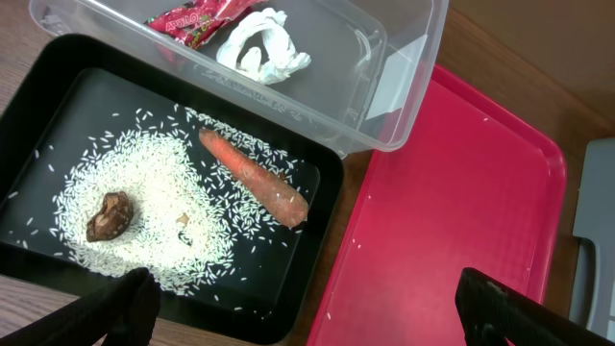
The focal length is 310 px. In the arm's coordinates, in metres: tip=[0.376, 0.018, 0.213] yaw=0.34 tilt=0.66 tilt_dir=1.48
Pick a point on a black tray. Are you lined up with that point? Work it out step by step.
Black tray: pixel (88, 82)
Going straight down, the gripper lands at: (235, 238)
Gap right in the picture ~ -0.137 m
Gap up in the picture ~ 0.140 m
Picture right, in the arm's axes = (cos(yaw), sin(yaw)) = (cos(0.34), sin(0.34)) = (0.943, 0.333)
Picture up, in the arm's axes = (-sin(yaw), cos(yaw)) = (-0.333, 0.943)
Move = gap right * picture right + gap up * picture up = -0.137 * (0.943, 0.333) + 0.140 * (-0.333, 0.943) = (-0.176, 0.086) m
New position = tip + move = (0.376, 0.018) + (-0.176, 0.086) = (0.200, 0.104) m
Length of the move = sqrt((-0.176)**2 + 0.086**2) = 0.196 m
Lined up (within 0.02 m)? 0.196 >= 0.02, so no
